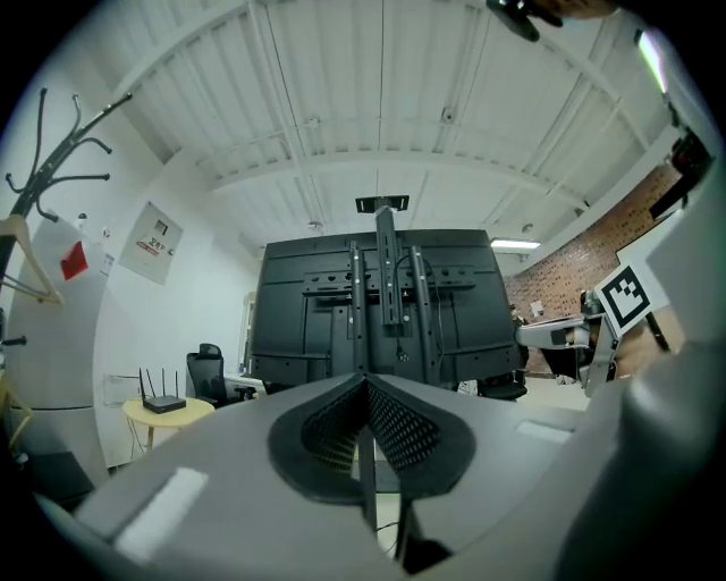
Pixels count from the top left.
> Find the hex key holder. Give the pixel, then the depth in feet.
Not in the image
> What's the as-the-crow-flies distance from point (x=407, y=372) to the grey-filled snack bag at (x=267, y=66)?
Not visible
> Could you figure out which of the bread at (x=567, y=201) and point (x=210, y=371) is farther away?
Not in view
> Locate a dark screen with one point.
(x=300, y=323)
